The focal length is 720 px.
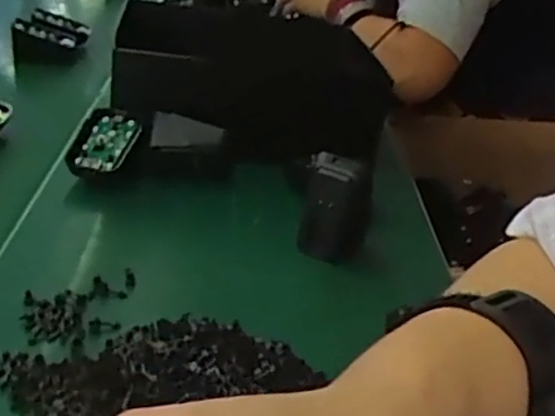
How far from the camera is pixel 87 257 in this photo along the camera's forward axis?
457mm

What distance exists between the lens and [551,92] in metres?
1.415

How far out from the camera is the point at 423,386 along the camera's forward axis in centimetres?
20.5

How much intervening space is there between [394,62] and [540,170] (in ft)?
1.151

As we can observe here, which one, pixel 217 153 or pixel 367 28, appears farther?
pixel 367 28

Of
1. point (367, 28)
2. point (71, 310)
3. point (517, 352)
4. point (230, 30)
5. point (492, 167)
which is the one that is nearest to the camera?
point (517, 352)

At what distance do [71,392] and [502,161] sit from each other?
0.827 meters

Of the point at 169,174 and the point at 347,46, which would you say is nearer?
the point at 169,174

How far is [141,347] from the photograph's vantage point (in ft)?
1.190

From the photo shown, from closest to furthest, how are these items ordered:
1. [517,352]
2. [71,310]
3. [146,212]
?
[517,352] → [71,310] → [146,212]

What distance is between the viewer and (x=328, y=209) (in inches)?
18.68

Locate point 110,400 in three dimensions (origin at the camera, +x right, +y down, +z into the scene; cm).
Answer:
(-7.6, 8.8, 32.3)

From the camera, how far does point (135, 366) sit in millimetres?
347

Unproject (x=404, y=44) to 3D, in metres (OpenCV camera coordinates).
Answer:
(0.144, -0.185, 0.818)

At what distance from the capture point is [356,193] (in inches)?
18.66

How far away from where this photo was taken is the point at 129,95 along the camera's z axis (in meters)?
0.607

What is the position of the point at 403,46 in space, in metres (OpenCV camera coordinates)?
(0.142, -0.184, 0.818)

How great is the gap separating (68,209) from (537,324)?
0.336 meters

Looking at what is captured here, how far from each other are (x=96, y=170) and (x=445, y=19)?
50.0cm

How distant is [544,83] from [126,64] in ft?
3.387

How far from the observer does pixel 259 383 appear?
35.8 centimetres

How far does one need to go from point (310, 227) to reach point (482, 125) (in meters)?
0.603

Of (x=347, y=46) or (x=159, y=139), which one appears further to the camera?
(x=347, y=46)
